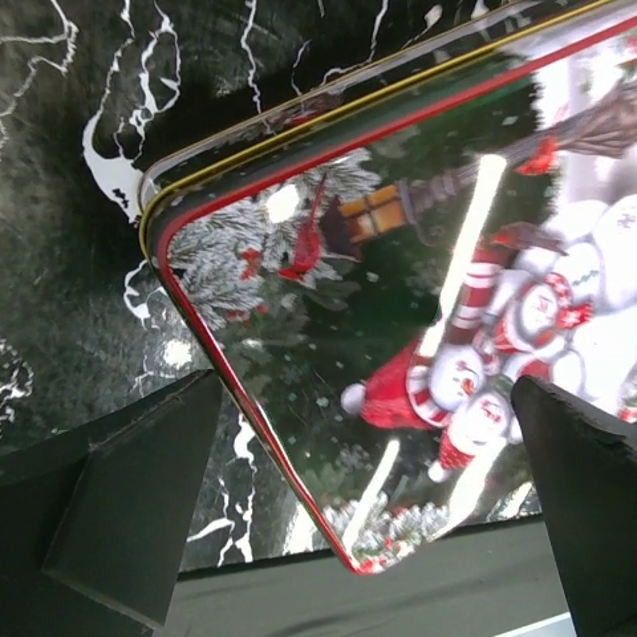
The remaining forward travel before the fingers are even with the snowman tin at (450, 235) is 3.3 centimeters.
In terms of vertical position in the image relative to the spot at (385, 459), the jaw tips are further up.
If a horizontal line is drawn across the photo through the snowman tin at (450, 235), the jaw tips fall below it.
